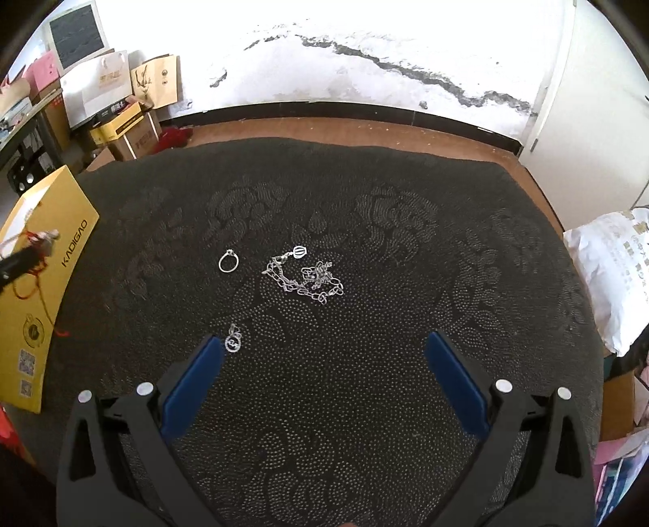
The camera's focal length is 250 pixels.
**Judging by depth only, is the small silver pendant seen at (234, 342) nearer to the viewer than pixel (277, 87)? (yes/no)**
yes

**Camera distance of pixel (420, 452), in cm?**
12.7cm

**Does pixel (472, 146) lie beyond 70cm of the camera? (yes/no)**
yes

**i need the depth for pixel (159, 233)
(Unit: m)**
0.232m

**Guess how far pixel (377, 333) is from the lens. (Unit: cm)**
17.7cm

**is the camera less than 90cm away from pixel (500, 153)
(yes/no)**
no

